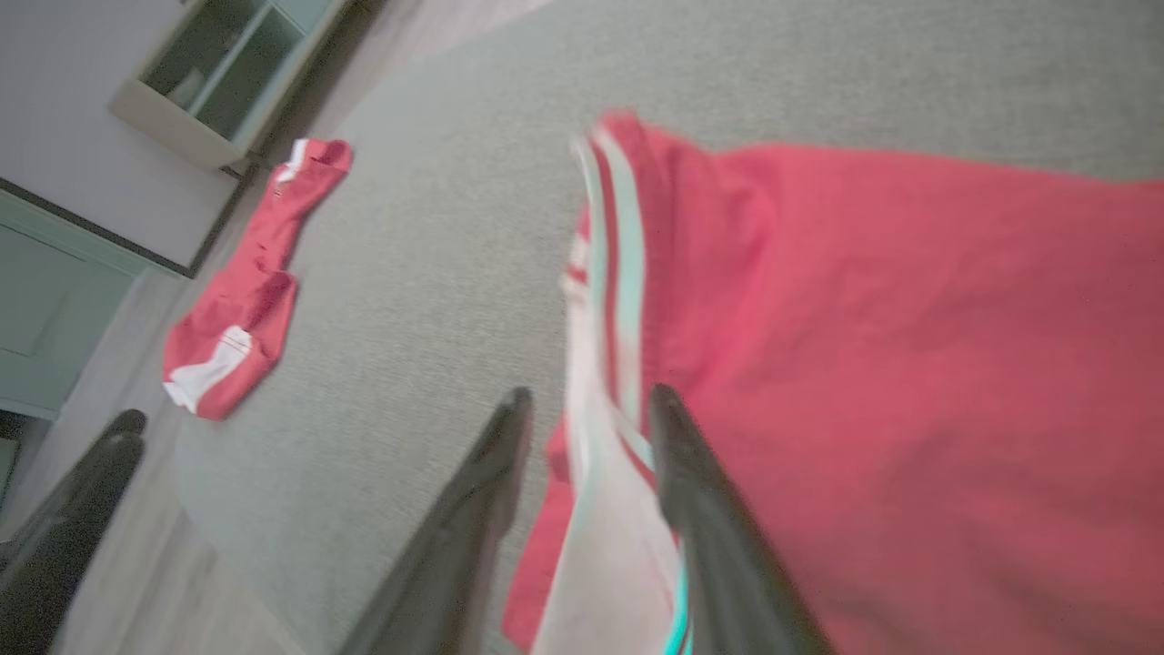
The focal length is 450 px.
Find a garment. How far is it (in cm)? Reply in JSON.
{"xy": [224, 342], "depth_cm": 36.4}
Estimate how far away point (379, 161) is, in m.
0.402
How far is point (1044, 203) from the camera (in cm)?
11.3
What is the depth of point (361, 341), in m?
0.292
